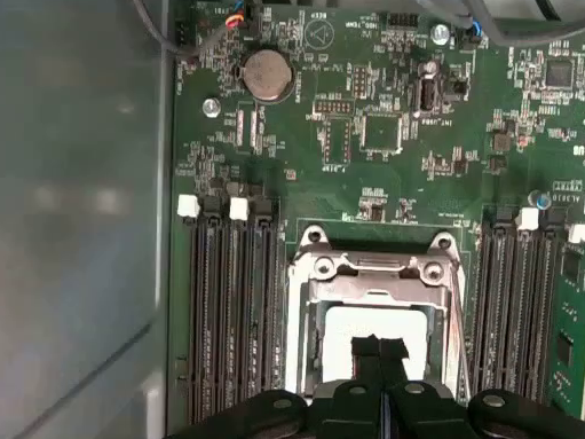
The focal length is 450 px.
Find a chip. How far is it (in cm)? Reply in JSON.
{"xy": [558, 77], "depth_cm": 19.5}
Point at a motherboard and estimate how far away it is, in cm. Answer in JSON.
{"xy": [390, 174], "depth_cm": 19.9}
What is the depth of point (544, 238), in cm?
19.1
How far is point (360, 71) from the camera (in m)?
0.195
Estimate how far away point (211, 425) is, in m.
0.097
